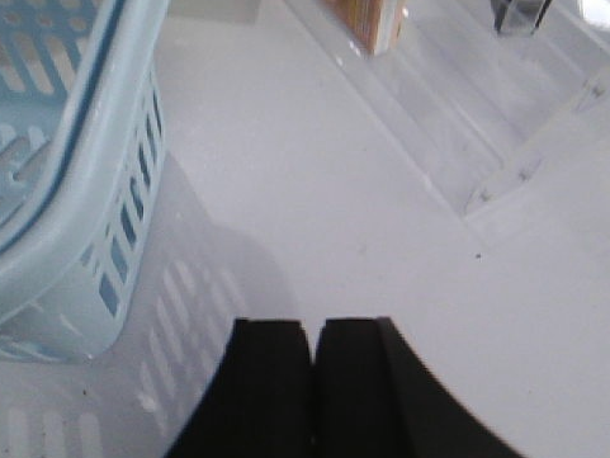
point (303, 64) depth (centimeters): 45.3
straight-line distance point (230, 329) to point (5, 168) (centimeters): 18.2
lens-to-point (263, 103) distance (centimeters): 43.6
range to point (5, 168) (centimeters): 40.2
